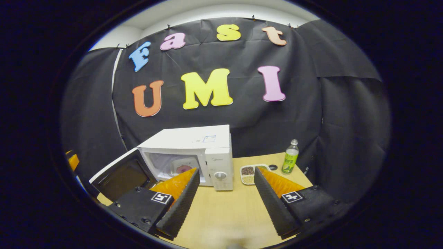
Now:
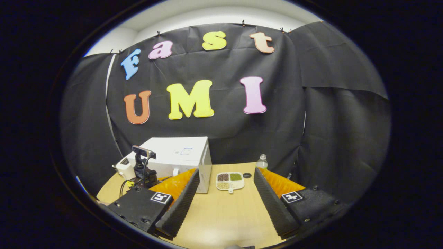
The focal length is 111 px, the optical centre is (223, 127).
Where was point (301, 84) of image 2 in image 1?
[316, 74]
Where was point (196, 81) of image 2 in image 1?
[213, 70]
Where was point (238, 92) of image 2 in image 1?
[257, 80]
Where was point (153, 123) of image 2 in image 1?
[166, 115]
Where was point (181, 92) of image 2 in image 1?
[196, 80]
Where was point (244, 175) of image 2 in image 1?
[270, 167]
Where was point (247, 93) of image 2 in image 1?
[265, 81]
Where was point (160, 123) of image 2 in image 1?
[173, 114]
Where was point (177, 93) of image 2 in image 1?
[192, 81]
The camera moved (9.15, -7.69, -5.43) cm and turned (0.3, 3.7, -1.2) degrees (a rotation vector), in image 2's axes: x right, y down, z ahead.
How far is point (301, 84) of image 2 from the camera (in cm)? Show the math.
In image 1: (316, 74)
Lens distortion: too large to triangulate
Depth by eye ≈ 69.4 cm
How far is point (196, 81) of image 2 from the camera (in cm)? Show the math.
In image 1: (213, 70)
Lens distortion: too large to triangulate
Depth by eye ≈ 74.6 cm
